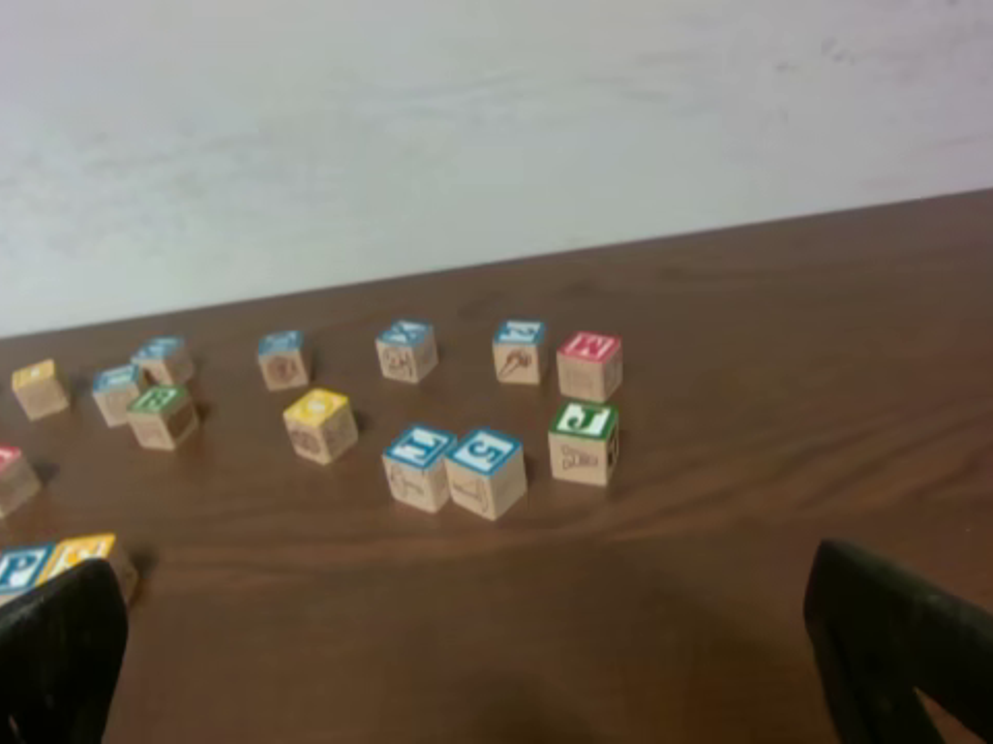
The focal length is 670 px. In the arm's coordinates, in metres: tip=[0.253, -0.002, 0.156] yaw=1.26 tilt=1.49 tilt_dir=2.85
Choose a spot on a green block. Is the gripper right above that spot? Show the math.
Green block: at (584, 420)
Going straight down, the gripper lands: below the image
Offset right in the image ≈ 0.047 m
Offset up in the image ≈ 0.223 m
Image right, in the arm's axes = (cos(yaw), sin(yaw)) = (cos(1.26), sin(1.26)) = (0.306, 0.952)
Image up, in the arm's axes = (-sin(yaw), cos(yaw)) = (-0.952, 0.306)
Move = offset right · image right + offset up · image up = 0.047 · (0.306, 0.952) + 0.223 · (-0.952, 0.306) = (-0.198, 0.113) m
New position = tip + move = (0.253, -0.002) + (-0.198, 0.113) = (0.055, 0.111) m
Length of the move = √((-0.198)² + 0.113²) = 0.228 m
Lined up (within 0.02 m)? 0.228 ≥ 0.02, so no
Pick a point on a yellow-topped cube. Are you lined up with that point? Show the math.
Yellow-topped cube: at (321, 422)
Going straight down, the gripper lands: below the image
Offset right in the image ≈ -0.097 m
Offset up in the image ≈ 0.253 m
Image right, in the arm's axes = (cos(yaw), sin(yaw)) = (cos(1.26), sin(1.26)) = (0.306, 0.952)
Image up, in the arm's axes = (-sin(yaw), cos(yaw)) = (-0.952, 0.306)
Move = offset right · image right + offset up · image up = -0.097 · (0.306, 0.952) + 0.253 · (-0.952, 0.306) = (-0.271, -0.015) m
New position = tip + move = (0.253, -0.002) + (-0.271, -0.015) = (-0.018, -0.017) m
Length of the move = √((-0.271)² + (-0.015)²) = 0.271 m
Lined up (within 0.02 m)? 0.271 ≥ 0.02, so no
